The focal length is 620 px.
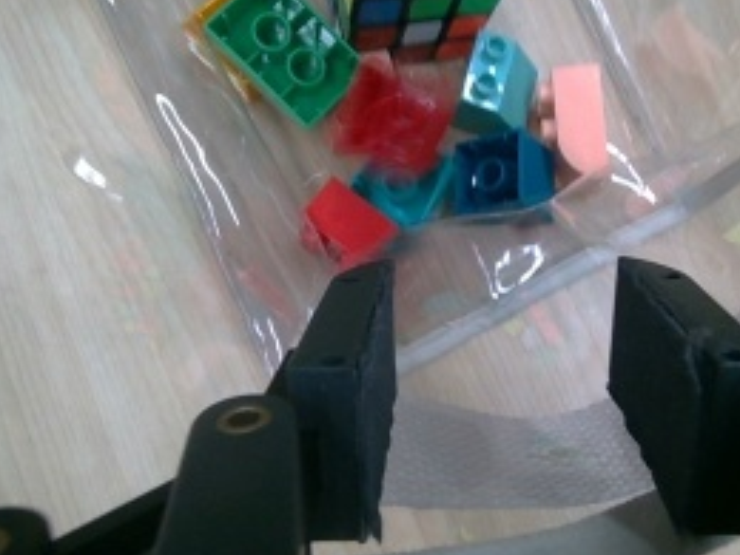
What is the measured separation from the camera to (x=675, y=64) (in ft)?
0.908

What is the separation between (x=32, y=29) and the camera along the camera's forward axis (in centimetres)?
25.1

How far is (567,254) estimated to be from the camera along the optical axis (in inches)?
10.23

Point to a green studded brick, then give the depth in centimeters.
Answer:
(280,46), 21.6 centimeters

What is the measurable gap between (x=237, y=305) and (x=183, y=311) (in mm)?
20

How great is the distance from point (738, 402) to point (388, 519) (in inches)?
7.94

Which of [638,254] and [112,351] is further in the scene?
[638,254]

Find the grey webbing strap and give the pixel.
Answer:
[519, 459]

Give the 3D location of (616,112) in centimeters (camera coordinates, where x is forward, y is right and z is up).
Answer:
(27.2, 11.3, 7.6)

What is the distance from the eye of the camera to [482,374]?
25.4 centimetres

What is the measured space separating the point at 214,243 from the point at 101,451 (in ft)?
0.279

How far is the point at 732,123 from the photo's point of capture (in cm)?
27.7

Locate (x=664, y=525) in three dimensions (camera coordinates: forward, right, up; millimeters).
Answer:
(73, 36, -31)

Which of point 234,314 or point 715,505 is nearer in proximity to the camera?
point 715,505

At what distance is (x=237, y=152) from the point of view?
254 mm

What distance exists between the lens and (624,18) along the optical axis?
0.906 ft

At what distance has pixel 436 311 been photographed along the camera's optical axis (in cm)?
25.4

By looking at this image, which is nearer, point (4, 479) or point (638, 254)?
point (4, 479)

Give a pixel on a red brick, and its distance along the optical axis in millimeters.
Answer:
(351, 226), 223 millimeters

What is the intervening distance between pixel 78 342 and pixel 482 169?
16.3 centimetres

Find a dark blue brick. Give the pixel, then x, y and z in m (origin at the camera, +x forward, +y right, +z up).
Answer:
(499, 177), at (0.240, 0.051, 0.039)
